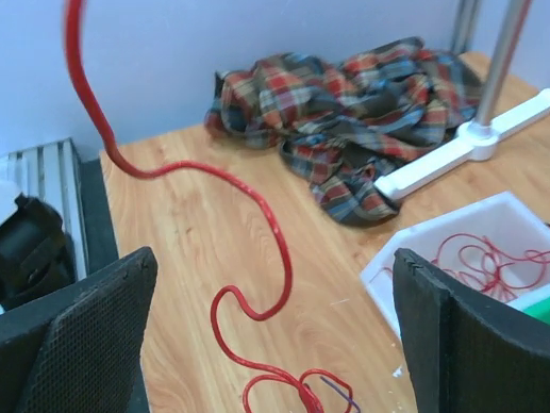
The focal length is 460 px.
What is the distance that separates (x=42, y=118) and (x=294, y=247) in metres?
0.435

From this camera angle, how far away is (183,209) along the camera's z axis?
1.983ft

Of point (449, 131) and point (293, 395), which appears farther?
point (449, 131)

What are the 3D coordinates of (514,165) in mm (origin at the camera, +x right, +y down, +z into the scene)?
(334, -57, 620)

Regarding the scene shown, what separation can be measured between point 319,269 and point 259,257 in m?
0.073

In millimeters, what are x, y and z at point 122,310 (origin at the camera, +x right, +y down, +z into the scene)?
(-39, 27, 120)

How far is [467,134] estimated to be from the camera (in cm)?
62.5

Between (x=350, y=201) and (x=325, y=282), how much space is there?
0.363 feet

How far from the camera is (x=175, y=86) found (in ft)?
2.386

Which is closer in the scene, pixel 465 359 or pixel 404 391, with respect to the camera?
pixel 465 359

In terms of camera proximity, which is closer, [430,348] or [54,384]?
[54,384]

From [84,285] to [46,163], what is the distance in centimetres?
65.3

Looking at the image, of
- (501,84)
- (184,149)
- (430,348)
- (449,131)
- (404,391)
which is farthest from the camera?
(184,149)

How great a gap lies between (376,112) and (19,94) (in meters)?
0.501

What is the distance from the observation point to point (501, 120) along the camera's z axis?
2.152 feet

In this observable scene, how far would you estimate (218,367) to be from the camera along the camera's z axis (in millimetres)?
449

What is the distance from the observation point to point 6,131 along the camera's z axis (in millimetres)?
684

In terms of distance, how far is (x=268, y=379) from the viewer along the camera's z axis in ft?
1.431

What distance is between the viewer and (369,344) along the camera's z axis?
45.4 centimetres

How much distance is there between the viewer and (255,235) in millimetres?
564

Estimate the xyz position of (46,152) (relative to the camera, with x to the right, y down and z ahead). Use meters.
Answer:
(-0.346, -0.082, 0.705)

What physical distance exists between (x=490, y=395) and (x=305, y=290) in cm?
43.2

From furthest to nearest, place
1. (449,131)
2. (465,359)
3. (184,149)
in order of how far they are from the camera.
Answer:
(184,149)
(449,131)
(465,359)
